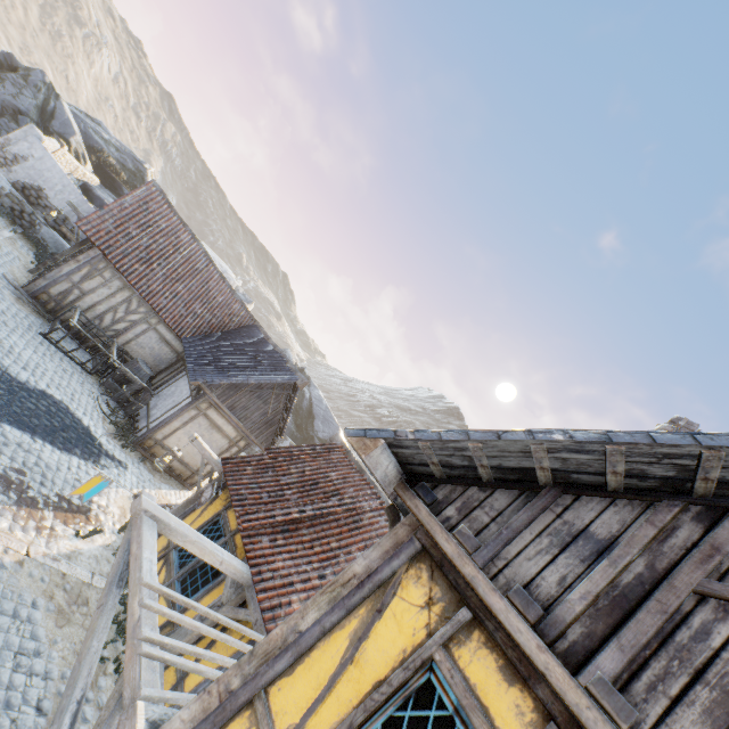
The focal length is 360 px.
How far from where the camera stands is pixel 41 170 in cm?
1656

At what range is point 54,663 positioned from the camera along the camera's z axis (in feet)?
19.4

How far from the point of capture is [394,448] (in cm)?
341

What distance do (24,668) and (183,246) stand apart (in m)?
15.1

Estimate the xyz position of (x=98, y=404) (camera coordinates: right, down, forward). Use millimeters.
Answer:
(-9013, 1370, 12352)

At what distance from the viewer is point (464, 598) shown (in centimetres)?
293

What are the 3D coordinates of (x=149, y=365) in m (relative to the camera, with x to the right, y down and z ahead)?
(-9.25, 0.02, 15.70)

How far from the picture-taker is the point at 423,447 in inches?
126

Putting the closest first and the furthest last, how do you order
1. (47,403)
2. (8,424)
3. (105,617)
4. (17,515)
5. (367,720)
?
(367,720)
(105,617)
(17,515)
(8,424)
(47,403)

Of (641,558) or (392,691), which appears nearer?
(641,558)

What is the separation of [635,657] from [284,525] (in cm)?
741

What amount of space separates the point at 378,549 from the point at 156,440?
12.0m

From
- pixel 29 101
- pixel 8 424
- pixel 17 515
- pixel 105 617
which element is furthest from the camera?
pixel 29 101

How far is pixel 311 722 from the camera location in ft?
9.12

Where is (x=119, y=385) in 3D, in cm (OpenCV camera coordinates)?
(-974, 84, 1447)

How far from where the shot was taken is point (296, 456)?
1079 centimetres

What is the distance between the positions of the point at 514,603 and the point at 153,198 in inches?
728

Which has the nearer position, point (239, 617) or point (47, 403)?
point (239, 617)

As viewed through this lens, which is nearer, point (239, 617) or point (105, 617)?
point (105, 617)

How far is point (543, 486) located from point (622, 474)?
0.60m

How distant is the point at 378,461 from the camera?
3377mm

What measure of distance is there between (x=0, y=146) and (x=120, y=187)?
589 inches

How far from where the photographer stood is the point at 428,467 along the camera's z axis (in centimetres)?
347
